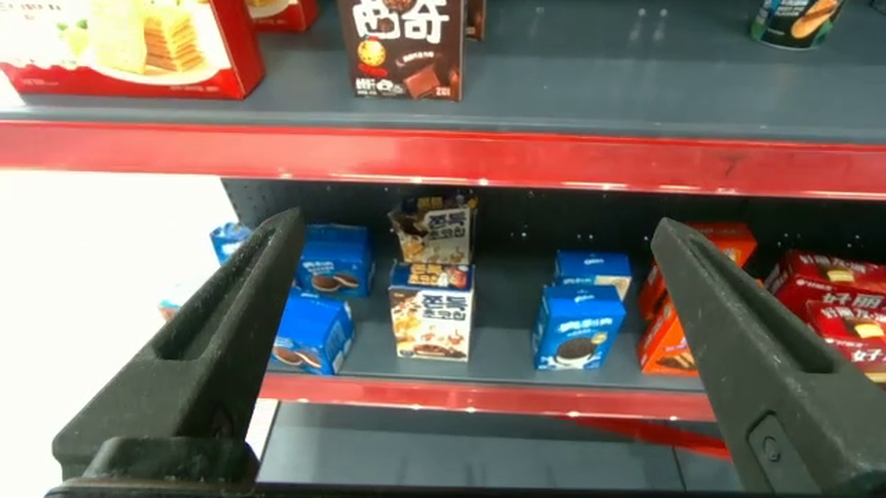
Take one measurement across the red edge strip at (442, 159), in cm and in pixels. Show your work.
Physical size ≈ 3.7 cm
Opposite edges: (442, 183), (443, 132)
Size in pixels = √((443 - 442)² + (183 - 132)²) = 51 px
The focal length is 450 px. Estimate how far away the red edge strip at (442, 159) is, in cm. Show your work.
Depth = focal length × physical size / size in pixels = 450 × 3.7 / 51 = 32.6 cm
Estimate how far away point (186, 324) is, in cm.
8.5
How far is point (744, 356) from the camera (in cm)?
8.7
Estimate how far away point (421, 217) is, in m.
0.611
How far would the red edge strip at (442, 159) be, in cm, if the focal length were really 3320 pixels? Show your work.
Depth = focal length × physical size / size in pixels = 3320 × 3.7 / 51 = 240.9 cm
